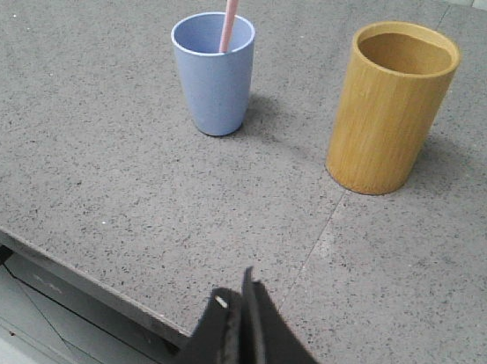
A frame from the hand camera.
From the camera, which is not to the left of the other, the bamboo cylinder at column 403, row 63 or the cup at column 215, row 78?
the bamboo cylinder

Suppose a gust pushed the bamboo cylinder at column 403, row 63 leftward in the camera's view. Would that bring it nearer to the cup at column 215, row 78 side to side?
yes

